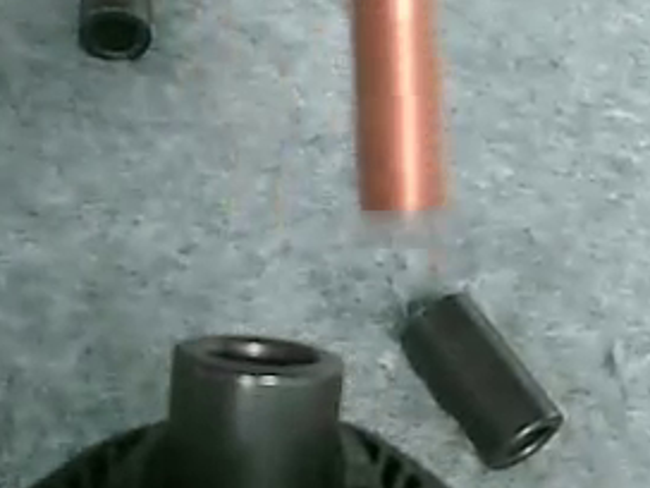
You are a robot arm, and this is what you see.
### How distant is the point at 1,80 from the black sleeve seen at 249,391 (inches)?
6.6

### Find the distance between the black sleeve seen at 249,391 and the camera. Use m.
0.113

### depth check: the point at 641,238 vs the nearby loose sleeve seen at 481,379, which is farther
point at 641,238

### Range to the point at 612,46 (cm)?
30.8

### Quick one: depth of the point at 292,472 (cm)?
11.5

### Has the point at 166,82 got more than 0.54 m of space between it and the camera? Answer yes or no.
No.

